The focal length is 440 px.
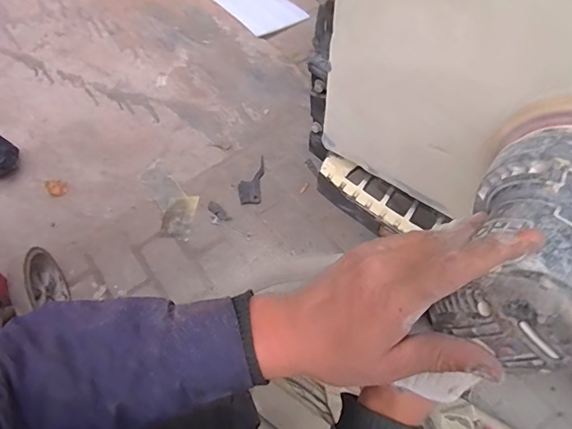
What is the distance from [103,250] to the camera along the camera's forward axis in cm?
102.0

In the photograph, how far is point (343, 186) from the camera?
0.576 meters

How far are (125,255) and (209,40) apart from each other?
0.716m

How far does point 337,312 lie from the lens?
30.3cm

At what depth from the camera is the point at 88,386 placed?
0.307 meters

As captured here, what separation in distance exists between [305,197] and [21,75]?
877mm

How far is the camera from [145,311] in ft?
1.127

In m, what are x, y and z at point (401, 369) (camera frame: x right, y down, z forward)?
(0.074, 0.101, 0.289)

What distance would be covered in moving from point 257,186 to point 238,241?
0.526ft

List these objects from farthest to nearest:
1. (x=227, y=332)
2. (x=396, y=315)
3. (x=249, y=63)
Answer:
(x=249, y=63)
(x=227, y=332)
(x=396, y=315)

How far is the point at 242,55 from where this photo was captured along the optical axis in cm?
132.5

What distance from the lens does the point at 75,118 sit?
3.790ft

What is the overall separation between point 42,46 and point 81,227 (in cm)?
59.5

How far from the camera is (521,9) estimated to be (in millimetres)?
299

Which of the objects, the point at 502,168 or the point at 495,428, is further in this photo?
the point at 495,428

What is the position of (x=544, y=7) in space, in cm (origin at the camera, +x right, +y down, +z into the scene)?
(16.4, -13.2, 29.0)

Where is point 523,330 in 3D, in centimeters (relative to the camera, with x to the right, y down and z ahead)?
(13.0, 6.4, 24.9)

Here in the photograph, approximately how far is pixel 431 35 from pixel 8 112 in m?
1.182

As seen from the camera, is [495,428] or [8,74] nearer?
[495,428]

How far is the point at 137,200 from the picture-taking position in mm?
1093

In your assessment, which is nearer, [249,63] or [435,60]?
[435,60]

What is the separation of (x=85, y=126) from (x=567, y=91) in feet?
3.698

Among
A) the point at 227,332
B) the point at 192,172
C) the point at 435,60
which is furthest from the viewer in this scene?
the point at 192,172
